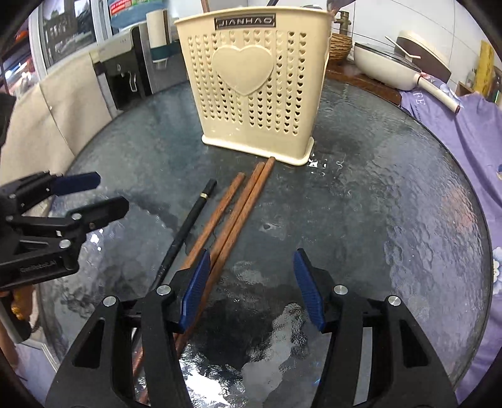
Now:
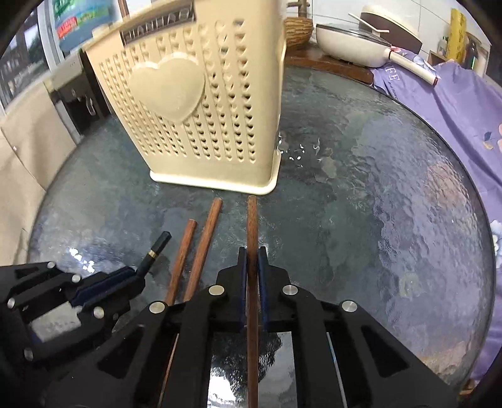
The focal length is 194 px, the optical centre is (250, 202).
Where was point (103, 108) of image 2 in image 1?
[146, 88]
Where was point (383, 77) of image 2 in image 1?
[410, 100]
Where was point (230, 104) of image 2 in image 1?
[287, 87]
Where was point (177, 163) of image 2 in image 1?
[231, 129]
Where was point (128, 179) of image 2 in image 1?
[178, 140]
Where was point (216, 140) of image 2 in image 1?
[269, 114]
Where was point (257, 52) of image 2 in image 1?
[312, 56]
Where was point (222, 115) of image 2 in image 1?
[279, 95]
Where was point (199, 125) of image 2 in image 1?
[260, 99]
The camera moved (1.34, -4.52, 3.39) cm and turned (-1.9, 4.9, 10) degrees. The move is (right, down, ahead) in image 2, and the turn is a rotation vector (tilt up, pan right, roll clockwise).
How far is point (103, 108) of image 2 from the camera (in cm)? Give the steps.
Match in image 1: (146, 88)
Lens distortion: too large to triangulate
Estimated depth ~ 53.8 cm
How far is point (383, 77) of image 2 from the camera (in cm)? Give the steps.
Match in image 1: (410, 100)
Lens distortion: too large to triangulate
Estimated depth ~ 41.8 cm
